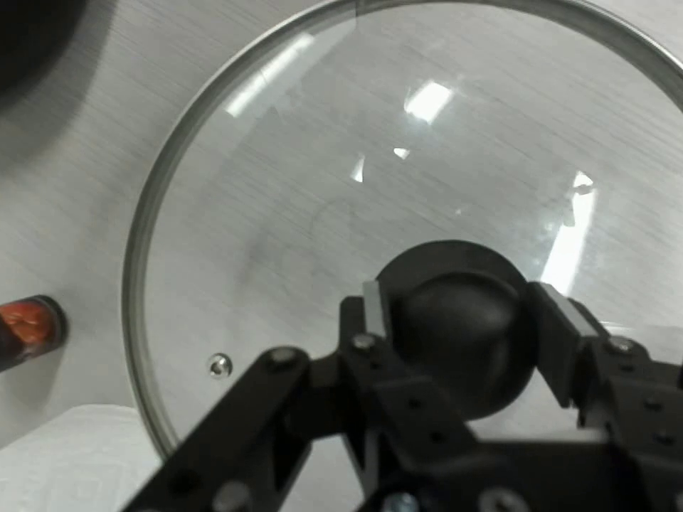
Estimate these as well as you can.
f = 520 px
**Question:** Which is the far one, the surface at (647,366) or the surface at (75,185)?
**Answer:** the surface at (75,185)

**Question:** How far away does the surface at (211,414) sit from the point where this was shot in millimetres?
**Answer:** 100 mm

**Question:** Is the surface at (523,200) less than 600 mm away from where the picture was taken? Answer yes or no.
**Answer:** yes

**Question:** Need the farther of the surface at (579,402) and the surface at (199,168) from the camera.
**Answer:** the surface at (199,168)

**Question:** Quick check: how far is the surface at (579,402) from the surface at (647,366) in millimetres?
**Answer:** 22 mm

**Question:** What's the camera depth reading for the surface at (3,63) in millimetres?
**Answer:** 318 mm

